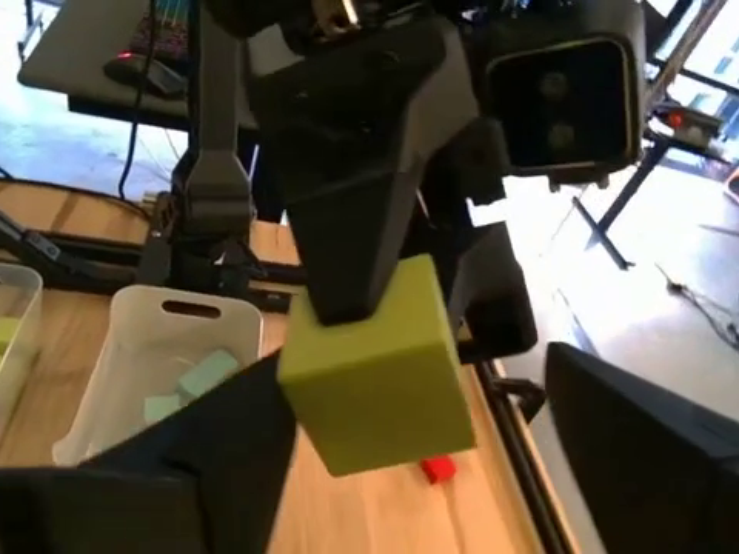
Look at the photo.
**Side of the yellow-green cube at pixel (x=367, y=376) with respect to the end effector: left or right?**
Left.

